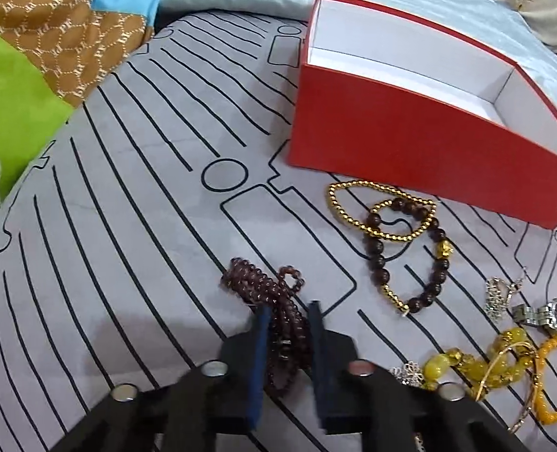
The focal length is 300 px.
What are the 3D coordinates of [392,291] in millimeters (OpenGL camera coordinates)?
(56, -32, -138)

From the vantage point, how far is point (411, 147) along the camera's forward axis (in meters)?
0.147

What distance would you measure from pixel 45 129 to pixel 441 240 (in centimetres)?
32.2

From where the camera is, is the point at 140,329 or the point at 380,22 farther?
the point at 380,22

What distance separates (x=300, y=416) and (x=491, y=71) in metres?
0.362

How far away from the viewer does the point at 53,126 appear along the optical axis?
0.689 feet

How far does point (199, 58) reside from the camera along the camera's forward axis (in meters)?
0.235

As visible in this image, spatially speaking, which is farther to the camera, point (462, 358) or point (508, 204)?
point (508, 204)

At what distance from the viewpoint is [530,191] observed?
0.148 meters

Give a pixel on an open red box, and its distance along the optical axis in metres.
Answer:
[433,147], 0.144 metres

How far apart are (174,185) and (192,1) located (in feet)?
0.961

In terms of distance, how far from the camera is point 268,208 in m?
0.156

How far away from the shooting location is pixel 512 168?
138 mm

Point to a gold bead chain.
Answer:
(335, 200)

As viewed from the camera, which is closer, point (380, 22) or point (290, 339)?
point (290, 339)

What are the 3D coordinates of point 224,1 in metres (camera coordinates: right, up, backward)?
(-0.068, 0.274, -0.285)

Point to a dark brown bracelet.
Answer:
(377, 254)

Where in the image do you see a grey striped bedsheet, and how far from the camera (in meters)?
(92, 259), 0.130 meters

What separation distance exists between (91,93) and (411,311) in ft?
0.933

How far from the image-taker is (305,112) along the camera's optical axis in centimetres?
14.3

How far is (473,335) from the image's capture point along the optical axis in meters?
0.128

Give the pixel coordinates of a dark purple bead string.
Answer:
[258, 286]
